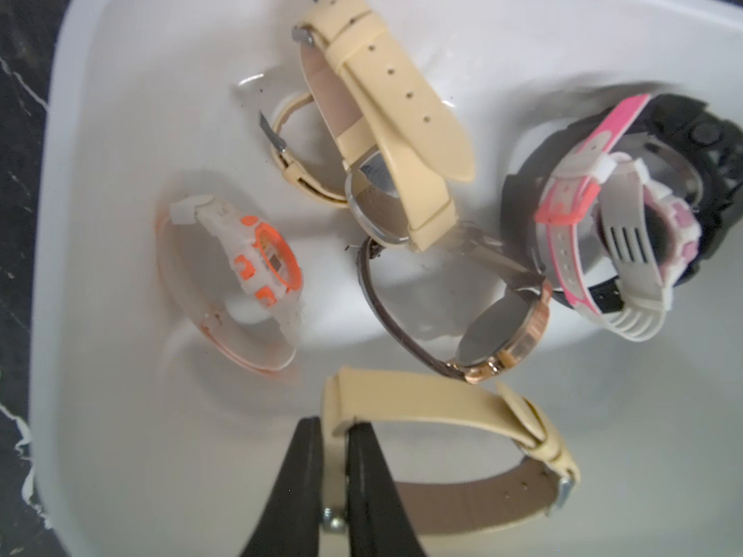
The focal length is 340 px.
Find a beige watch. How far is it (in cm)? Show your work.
Pixel: (400, 137)
Edges: (305, 16), (447, 230)
Size in the image = sqrt((447 - 305)^2 + (230 - 16)^2) = 257 px
Physical size ≈ 7.1 cm
Distance = focal length * physical size / size in the image = 340 * 7.1 / 257 = 9.4 cm
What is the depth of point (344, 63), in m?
0.081
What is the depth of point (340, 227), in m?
0.140
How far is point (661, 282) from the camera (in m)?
0.117
